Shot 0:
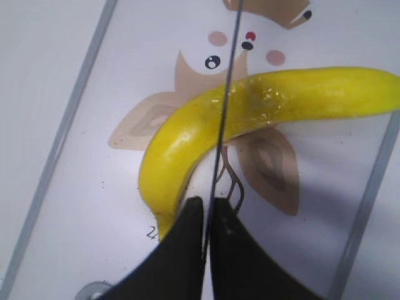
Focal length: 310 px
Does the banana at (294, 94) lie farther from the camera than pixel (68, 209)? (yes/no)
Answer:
no
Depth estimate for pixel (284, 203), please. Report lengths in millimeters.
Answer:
around 211 mm
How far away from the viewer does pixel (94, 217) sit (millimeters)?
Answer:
around 227 mm
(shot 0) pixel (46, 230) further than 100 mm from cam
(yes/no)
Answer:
yes
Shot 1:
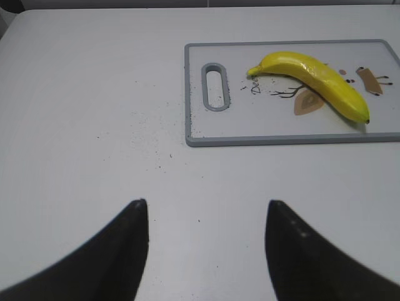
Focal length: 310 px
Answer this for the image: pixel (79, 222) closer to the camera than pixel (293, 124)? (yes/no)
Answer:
yes
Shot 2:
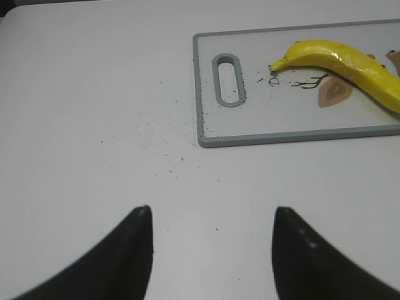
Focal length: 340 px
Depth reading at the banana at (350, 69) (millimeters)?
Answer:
around 432 mm
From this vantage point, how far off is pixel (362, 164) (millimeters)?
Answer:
around 381 mm
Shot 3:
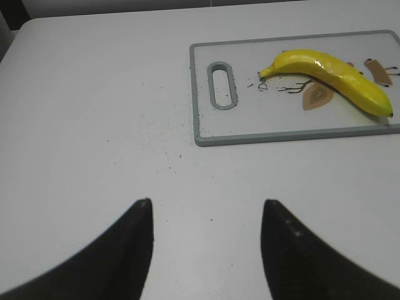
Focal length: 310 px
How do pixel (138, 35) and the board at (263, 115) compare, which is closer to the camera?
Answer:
the board at (263, 115)
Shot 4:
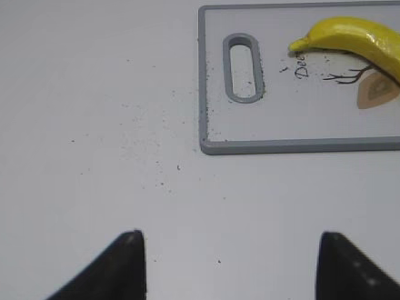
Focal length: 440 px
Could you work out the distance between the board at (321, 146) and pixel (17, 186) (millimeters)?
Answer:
around 277 mm
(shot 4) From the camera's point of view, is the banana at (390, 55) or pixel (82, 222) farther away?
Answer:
the banana at (390, 55)
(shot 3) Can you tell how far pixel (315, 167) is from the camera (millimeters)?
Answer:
around 381 mm
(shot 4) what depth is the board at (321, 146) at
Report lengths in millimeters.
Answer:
around 409 mm
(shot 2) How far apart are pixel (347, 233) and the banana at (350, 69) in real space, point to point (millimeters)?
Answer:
around 214 mm
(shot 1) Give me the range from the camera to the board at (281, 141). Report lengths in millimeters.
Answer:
around 411 mm
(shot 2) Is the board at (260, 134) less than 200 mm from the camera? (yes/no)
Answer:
no
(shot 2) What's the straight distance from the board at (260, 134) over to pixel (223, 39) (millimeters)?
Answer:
around 204 mm
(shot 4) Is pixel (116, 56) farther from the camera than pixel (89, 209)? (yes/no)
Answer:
yes
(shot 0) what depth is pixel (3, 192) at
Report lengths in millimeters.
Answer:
around 237 mm
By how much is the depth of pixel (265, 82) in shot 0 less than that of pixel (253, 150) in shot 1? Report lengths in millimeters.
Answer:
224 mm
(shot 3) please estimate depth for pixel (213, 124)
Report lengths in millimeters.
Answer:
around 434 mm
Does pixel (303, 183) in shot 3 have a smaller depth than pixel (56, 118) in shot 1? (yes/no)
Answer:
yes
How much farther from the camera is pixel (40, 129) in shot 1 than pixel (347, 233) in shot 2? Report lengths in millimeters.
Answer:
109 mm
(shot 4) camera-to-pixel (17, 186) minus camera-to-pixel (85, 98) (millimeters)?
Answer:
around -65 mm
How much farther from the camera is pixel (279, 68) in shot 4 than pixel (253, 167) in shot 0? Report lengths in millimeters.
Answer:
265 mm
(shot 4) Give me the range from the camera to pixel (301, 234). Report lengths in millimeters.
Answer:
around 358 mm
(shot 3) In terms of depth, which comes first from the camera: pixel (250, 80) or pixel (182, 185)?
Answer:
pixel (182, 185)
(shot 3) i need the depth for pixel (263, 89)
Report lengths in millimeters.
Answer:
around 470 mm
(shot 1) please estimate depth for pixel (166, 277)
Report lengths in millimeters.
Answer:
around 313 mm
